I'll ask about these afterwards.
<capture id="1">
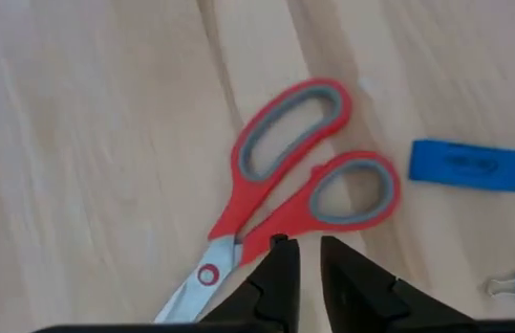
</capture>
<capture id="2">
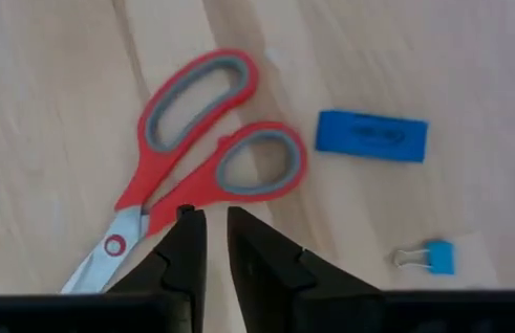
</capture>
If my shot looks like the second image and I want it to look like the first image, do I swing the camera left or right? Left.
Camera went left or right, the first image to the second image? Right.
